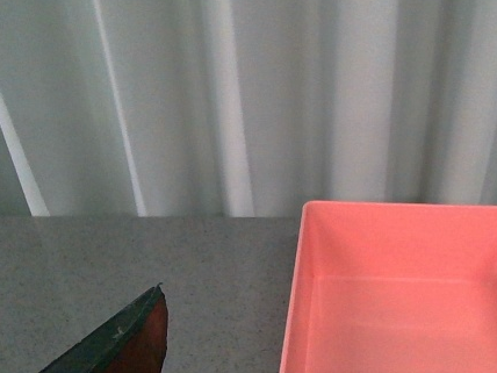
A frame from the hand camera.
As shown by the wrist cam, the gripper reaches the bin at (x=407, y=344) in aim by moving down.
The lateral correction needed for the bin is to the right.
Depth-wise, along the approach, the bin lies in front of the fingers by 25.5 cm.
